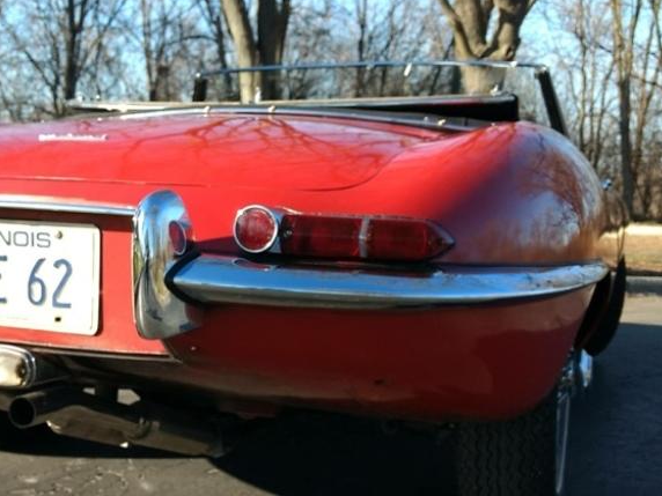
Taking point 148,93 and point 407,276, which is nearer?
point 407,276

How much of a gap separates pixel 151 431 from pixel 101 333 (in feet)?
1.13

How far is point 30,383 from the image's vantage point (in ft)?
7.32

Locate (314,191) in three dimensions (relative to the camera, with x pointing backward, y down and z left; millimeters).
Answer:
(-2104, -123, 38)

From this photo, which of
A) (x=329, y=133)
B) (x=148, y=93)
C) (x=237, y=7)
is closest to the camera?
(x=329, y=133)

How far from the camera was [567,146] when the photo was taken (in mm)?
3017

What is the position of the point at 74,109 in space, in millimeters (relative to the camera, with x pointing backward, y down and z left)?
(-4243, -621, 1142)

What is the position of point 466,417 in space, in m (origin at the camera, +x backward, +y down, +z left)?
(-2.21, 0.39, -0.31)

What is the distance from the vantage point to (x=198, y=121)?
109 inches

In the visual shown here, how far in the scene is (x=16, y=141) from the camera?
2609 millimetres

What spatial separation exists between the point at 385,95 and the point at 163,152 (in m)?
1.81

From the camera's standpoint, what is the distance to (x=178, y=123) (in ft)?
9.10

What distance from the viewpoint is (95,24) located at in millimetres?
34497

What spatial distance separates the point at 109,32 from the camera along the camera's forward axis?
34.7m

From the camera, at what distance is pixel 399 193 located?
2070 mm

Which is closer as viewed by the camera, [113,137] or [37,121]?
[113,137]

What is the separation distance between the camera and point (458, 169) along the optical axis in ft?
7.12

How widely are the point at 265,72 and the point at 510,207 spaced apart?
2.34 m

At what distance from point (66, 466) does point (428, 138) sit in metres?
1.84

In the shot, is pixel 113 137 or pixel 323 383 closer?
pixel 323 383

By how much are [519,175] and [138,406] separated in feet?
3.57

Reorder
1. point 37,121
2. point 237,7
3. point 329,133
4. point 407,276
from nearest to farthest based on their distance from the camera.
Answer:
point 407,276
point 329,133
point 37,121
point 237,7

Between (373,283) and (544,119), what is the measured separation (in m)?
2.33
